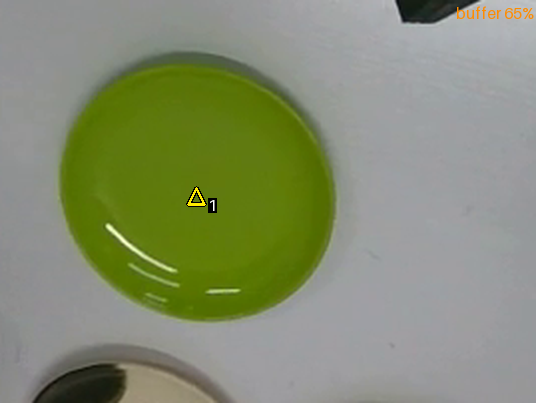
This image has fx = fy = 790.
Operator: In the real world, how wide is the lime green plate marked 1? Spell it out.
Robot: Fifteen centimetres
